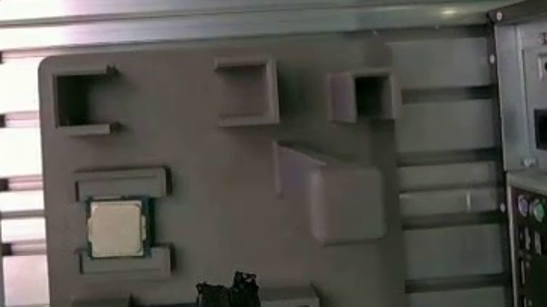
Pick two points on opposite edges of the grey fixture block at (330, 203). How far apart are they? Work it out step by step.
Actual span ≈ 3.4 cm
Edge pixels: (327, 156), (334, 245)
Span in pixels = √((334 - 327)² + (245 - 156)²) = 89 px
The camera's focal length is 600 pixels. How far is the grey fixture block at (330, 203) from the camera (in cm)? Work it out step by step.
Depth = focal length × actual span / span in pixels = 600 × 3.4 / 89 = 22.9 cm
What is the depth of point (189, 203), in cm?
36.7
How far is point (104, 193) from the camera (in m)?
0.357
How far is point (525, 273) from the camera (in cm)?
35.5
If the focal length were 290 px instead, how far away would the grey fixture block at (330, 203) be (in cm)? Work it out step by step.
Depth = focal length × actual span / span in pixels = 290 × 3.4 / 89 = 11.1 cm
